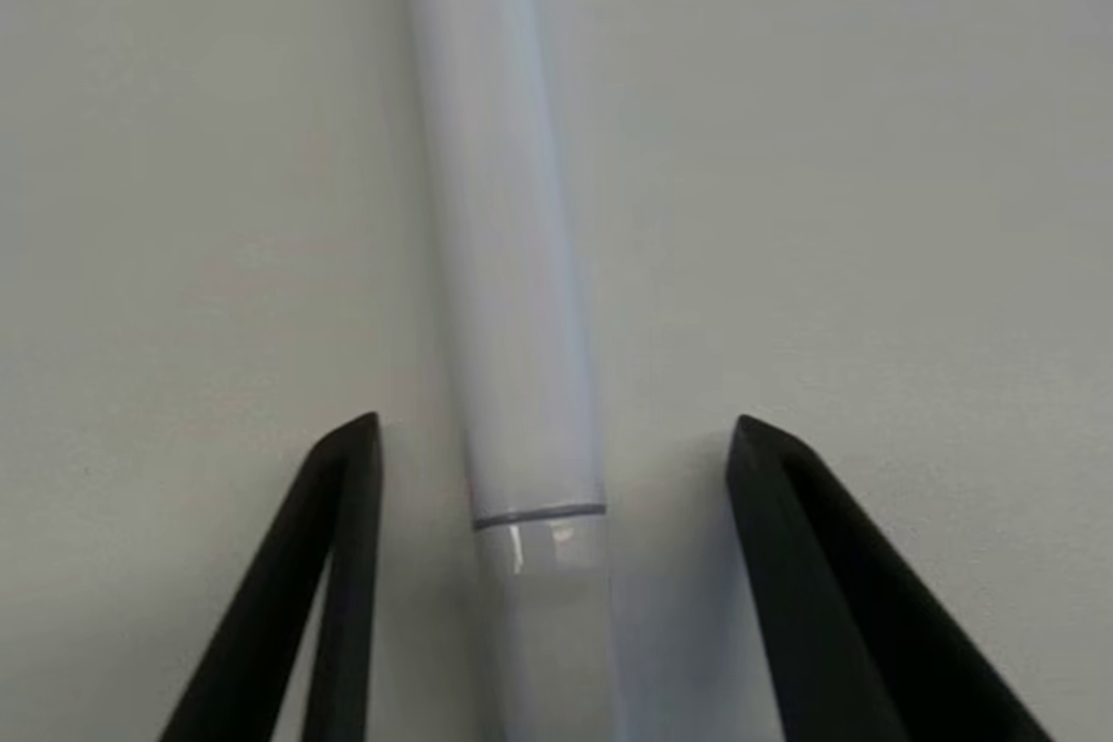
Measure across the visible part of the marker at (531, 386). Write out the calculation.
True size ≈ 1.6 cm
Opposite edges: (460, 395), (589, 380)
Apparent size = sqrt((589 - 460)^2 + (395 - 380)^2) = 130 px
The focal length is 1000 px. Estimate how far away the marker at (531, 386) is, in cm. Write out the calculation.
Depth = focal length * true size / apparent size = 1000 * 1.6 / 130 = 12.3 cm
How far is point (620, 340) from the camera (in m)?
0.138
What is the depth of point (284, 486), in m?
0.135
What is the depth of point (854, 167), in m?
0.143
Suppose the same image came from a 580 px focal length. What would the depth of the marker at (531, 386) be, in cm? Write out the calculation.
Depth = focal length * true size / apparent size = 580 * 1.6 / 130 = 7.1 cm
